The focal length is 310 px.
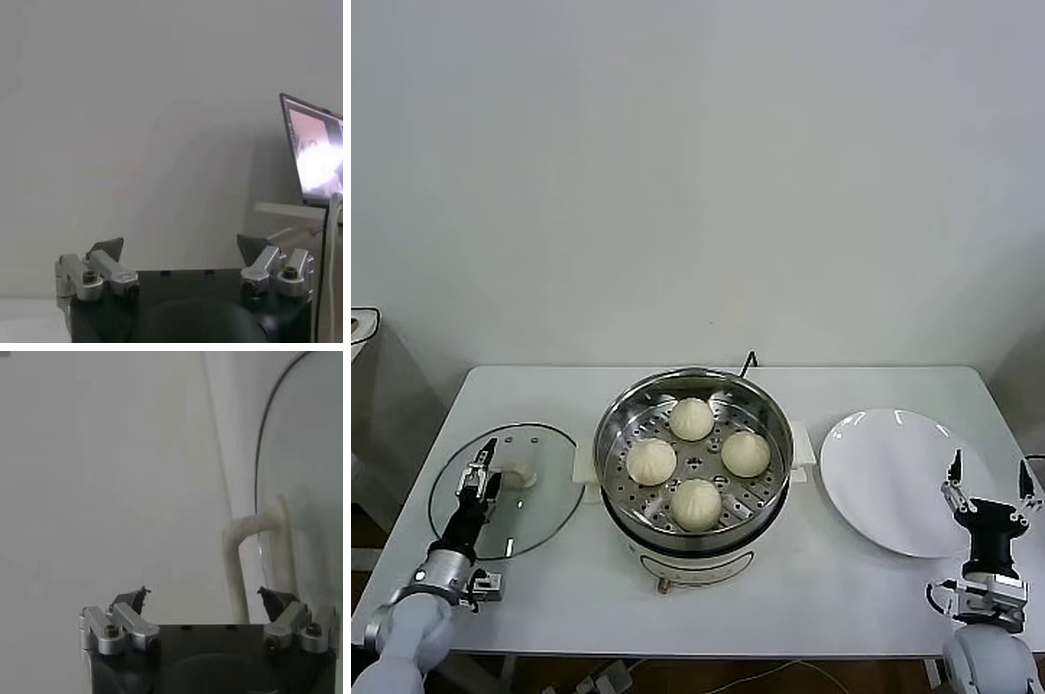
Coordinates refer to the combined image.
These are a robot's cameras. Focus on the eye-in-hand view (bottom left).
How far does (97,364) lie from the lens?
541 mm

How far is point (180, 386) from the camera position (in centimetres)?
54.7

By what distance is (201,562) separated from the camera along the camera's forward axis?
0.554 m

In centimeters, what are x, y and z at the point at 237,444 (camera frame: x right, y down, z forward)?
(8.7, -10.2, 40.1)

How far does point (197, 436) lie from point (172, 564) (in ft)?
0.766

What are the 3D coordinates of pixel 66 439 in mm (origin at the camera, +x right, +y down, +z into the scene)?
(-180, -143, 537)

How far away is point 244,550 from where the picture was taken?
0.462m

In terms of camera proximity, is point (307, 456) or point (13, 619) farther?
point (13, 619)

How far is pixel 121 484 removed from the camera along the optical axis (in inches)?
21.45

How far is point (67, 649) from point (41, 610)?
8.2 centimetres

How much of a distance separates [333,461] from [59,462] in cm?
46.2

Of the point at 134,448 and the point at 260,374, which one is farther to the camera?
the point at 134,448

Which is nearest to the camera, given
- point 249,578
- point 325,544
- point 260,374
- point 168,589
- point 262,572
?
point 325,544

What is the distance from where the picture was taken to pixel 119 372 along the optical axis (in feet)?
1.781

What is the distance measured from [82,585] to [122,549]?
0.093 m

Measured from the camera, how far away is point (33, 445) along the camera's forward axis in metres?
0.534

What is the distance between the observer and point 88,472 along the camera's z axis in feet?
1.772

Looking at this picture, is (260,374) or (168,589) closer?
(260,374)

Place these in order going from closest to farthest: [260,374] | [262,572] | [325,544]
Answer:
[325,544] → [260,374] → [262,572]

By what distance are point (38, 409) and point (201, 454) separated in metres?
0.290

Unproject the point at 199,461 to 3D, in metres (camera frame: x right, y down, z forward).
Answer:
(0.052, -0.110, 0.553)

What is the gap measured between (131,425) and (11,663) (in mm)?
457

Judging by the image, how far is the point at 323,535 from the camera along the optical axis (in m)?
0.216
